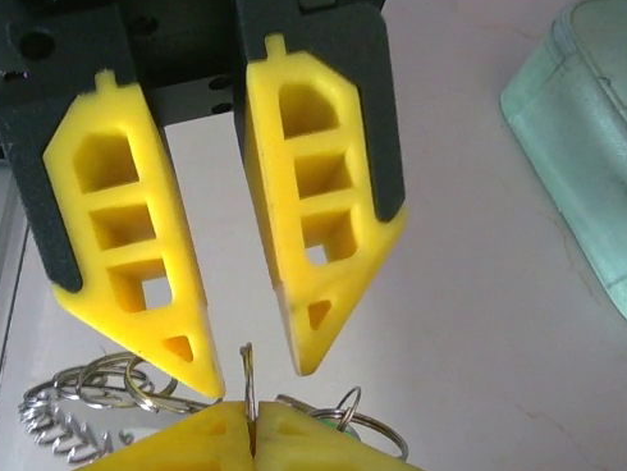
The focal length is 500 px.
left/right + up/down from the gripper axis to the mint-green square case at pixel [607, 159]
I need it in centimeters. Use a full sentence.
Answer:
In gripper coordinates, pointing the fingers straight at the mint-green square case at pixel [607, 159] calls for a shift of 24.7 cm to the right and 2.8 cm down.
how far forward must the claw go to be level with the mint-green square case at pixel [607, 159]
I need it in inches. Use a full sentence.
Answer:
The remaining forward travel before the fingers are even with the mint-green square case at pixel [607, 159] is 10.7 in.
